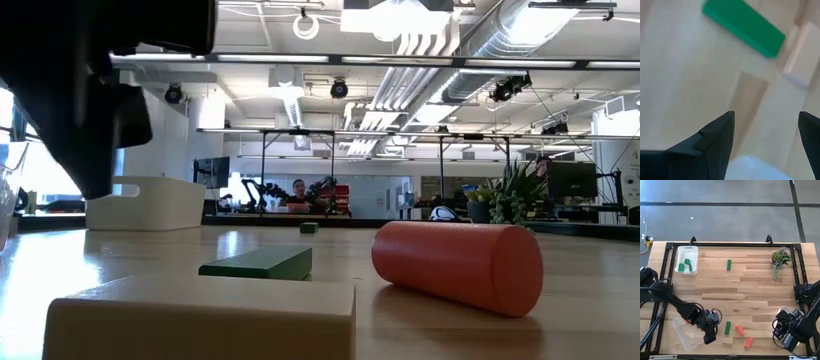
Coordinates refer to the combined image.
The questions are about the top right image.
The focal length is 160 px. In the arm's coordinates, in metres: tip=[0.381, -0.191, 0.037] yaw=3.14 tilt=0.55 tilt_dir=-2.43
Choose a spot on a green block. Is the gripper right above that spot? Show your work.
Green block: pixel (743, 27)
Spot straight below the gripper: (743, 111)
Error right in the image ≈ -0.005 m
Error up in the image ≈ 0.074 m
Image right, in the arm's axes = (cos(yaw), sin(yaw)) = (cos(3.14), sin(3.14)) = (-1.000, 0.002)
Image up, in the arm's axes = (-sin(yaw), cos(yaw)) = (-0.002, -1.000)
Move = error right · image right + error up · image up = -0.005 · (-1.000, 0.002) + 0.074 · (-0.002, -1.000) = (0.005, -0.074) m
New position = tip + move = (0.381, -0.191) + (0.005, -0.074) = (0.386, -0.265) m
Length of the move = √(0.005² + (-0.074)²) = 0.074 m
Lined up (within 0.02 m)? 0.074 ≥ 0.02, so no
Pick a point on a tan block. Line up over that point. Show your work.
Tan block: pixel (803, 55)
Spot straight below the gripper: (743, 111)
Error right in the image ≈ 0.061 m
Error up in the image ≈ 0.057 m
Image right, in the arm's axes = (cos(yaw), sin(yaw)) = (cos(3.14), sin(3.14)) = (-1.000, 0.002)
Image up, in the arm's axes = (-sin(yaw), cos(yaw)) = (-0.002, -1.000)
Move = error right · image right + error up · image up = 0.061 · (-1.000, 0.002) + 0.057 · (-0.002, -1.000) = (-0.061, -0.057) m
New position = tip + move = (0.381, -0.191) + (-0.061, -0.057) = (0.320, -0.248) m
Length of the move = √((-0.061)² + (-0.057)²) = 0.083 m
Lined up already (within 0.02 m)? 0.083 ≥ 0.02, so no
